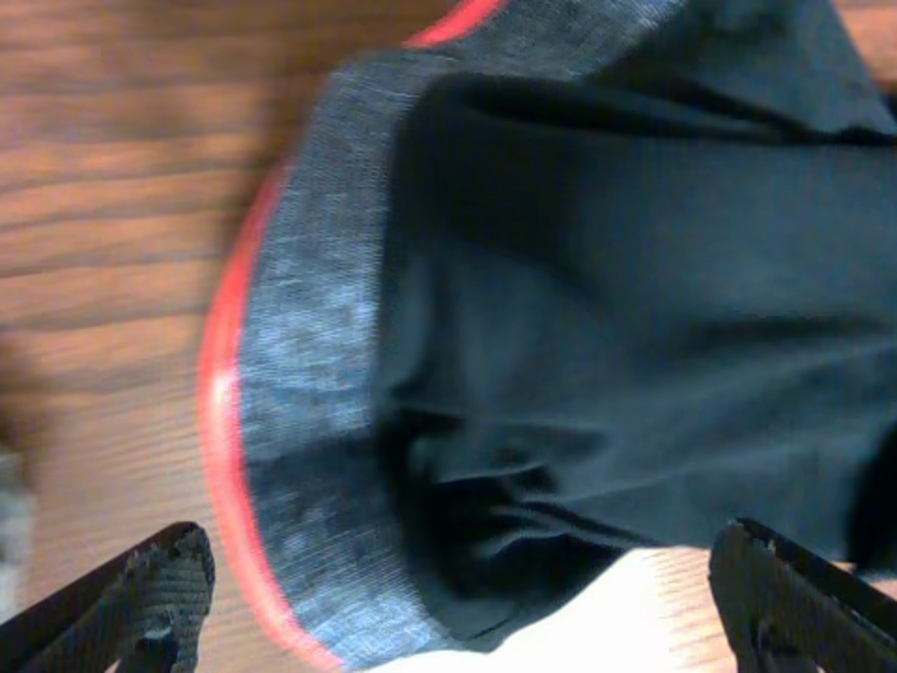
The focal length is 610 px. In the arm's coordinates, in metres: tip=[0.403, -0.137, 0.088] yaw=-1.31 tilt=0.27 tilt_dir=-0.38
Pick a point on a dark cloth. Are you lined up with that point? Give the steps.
Dark cloth: pixel (636, 410)
Going straight down, the gripper lands at: (411, 380)
Gap right in the picture ≈ 0.069 m
Gap up in the picture ≈ -0.010 m
Picture right, in the arm's axes = (cos(yaw), sin(yaw)) = (cos(-1.31), sin(-1.31)) = (0.258, -0.966)
Picture up, in the arm's axes = (-sin(yaw), cos(yaw)) = (0.966, 0.258)
Move = gap right * picture right + gap up * picture up = 0.069 * (0.258, -0.966) + (-0.010) * (0.966, 0.258) = (0.008, -0.069) m
Goal = tip + move = (0.403, -0.137) + (0.008, -0.069) = (0.411, -0.206) m
Length of the move = sqrt(0.008^2 + (-0.069)^2) = 0.069 m
Lined up (within 0.02 m)? 0.069 >= 0.02, so no
